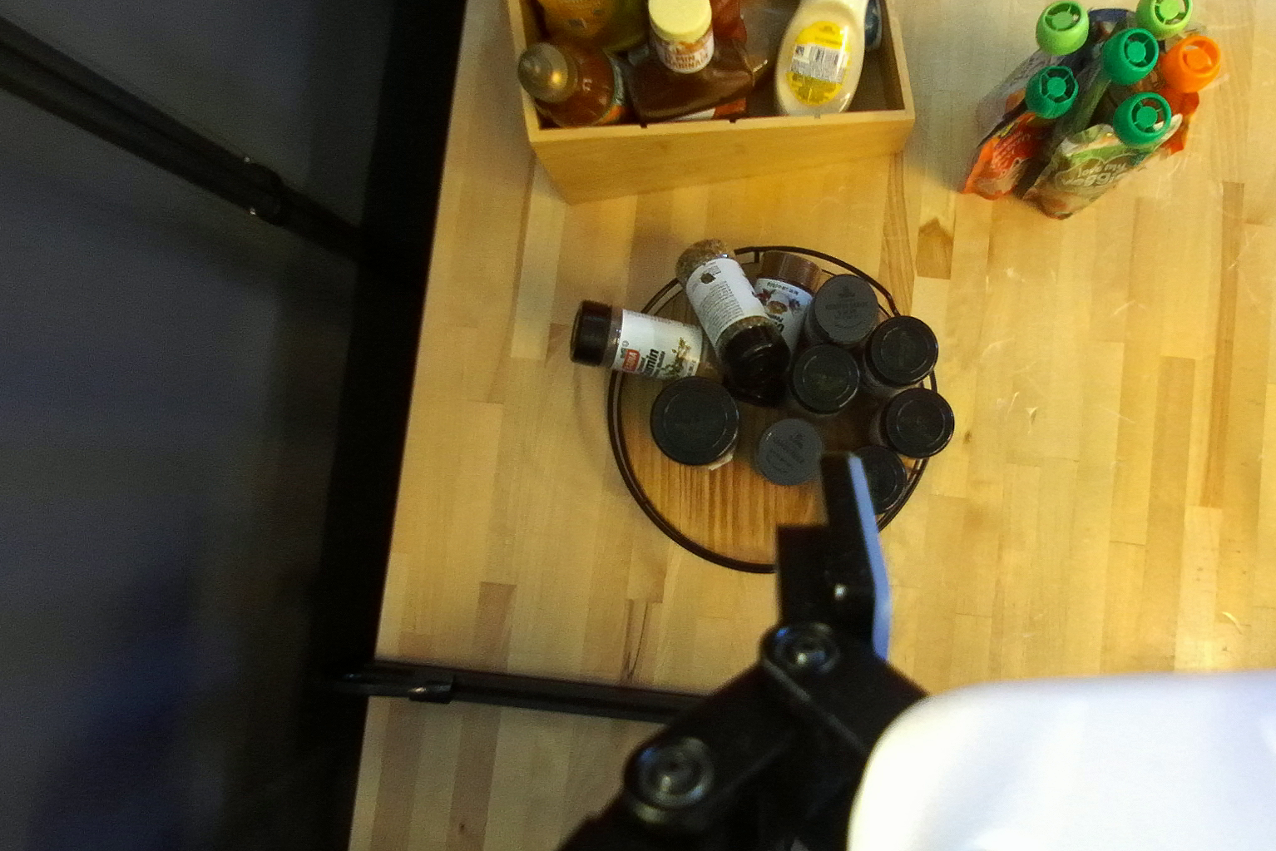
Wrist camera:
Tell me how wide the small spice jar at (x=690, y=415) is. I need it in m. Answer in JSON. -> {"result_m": 0.054}
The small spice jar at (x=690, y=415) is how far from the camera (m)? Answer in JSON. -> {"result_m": 0.531}
